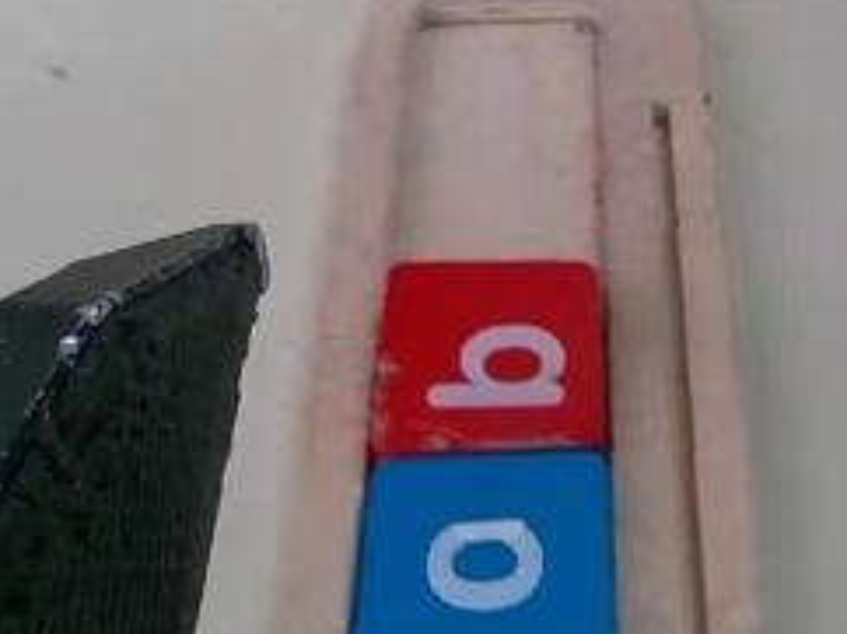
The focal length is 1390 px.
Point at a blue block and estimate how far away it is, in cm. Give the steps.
Pixel: (484, 590)
Edges: (362, 573), (614, 566)
Span in the image = √((614 - 362)² + (573 - 566)²) = 252 px
True span ≈ 3.1 cm
Distance = focal length · true span / span in the image = 1390 · 3.1 / 252 = 17.1 cm
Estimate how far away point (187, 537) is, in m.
0.09
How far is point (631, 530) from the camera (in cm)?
17.6
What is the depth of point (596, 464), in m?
0.18
